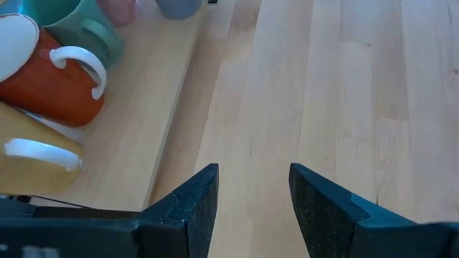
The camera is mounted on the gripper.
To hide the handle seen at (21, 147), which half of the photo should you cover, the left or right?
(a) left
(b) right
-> (a)
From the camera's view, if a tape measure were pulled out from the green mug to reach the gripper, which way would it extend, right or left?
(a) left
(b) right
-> (b)
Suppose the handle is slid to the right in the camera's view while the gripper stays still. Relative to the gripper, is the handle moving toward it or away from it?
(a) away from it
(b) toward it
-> (b)
